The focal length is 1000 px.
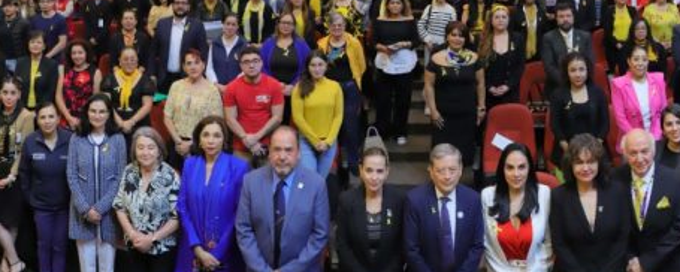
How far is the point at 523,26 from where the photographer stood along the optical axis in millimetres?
7729

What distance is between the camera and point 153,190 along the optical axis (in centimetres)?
528

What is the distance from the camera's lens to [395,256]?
4722 mm

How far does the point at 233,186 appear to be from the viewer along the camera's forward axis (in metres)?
5.13

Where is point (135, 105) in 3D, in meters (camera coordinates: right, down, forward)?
(-1.33, -0.20, 6.65)

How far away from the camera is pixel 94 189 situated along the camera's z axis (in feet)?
18.6

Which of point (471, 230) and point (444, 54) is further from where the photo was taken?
point (444, 54)

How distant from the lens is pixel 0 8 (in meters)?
9.23

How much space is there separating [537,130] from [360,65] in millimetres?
1319

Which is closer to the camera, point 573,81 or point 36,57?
point 573,81

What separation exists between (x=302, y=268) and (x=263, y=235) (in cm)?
25

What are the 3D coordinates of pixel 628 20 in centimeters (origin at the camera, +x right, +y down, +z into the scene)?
(234, -94, 792)

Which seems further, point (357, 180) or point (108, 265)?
point (357, 180)

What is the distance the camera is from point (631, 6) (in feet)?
27.1

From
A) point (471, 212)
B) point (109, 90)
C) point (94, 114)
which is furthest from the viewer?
point (109, 90)

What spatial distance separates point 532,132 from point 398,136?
56.3 inches

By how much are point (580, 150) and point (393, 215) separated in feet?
3.02

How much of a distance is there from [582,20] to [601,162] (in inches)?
146

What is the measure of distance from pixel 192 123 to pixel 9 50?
9.73 feet

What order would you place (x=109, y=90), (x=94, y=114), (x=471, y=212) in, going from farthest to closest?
(x=109, y=90)
(x=94, y=114)
(x=471, y=212)

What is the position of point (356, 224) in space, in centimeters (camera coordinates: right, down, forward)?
(8, 42, 469)

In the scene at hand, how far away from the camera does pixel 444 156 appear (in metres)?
4.57

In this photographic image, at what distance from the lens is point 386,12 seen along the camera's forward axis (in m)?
7.40
